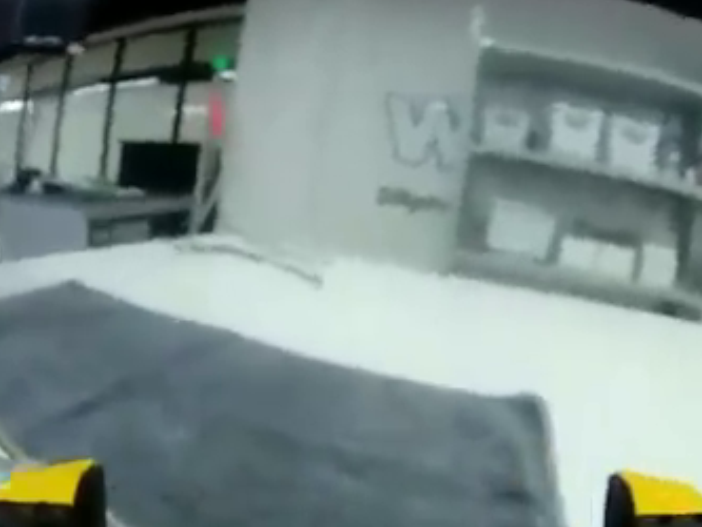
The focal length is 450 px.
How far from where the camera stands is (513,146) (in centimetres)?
218.0

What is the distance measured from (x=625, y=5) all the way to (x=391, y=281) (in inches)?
110.72

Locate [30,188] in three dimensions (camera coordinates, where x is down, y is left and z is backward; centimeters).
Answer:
(-51.1, 212.1, -239.0)

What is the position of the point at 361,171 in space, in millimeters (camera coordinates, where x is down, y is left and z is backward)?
(-619, -73, -2982)

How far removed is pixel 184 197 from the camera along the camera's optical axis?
116.18 inches

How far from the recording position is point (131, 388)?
0.367 meters

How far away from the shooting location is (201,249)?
112.3 centimetres

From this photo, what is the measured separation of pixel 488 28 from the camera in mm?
2607

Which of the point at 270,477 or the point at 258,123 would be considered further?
the point at 258,123

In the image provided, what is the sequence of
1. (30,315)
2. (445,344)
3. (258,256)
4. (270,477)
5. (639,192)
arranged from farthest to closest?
(639,192)
(258,256)
(445,344)
(30,315)
(270,477)

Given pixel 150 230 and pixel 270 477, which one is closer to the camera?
pixel 270 477

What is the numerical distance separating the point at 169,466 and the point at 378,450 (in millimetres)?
164

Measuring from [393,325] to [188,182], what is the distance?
303.5 centimetres

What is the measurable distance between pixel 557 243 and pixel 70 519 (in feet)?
8.472

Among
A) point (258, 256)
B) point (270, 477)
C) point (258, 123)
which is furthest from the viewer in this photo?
point (258, 123)

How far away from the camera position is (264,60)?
288.1cm

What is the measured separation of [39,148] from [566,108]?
5612 millimetres

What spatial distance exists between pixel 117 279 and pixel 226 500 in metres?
0.610

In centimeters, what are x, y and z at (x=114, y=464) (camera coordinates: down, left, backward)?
(14.0, 16.5, -25.9)

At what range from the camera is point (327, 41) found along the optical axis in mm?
2751

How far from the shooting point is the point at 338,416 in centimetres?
38.8

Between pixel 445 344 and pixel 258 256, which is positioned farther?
pixel 258 256

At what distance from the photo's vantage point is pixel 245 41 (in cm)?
290.4
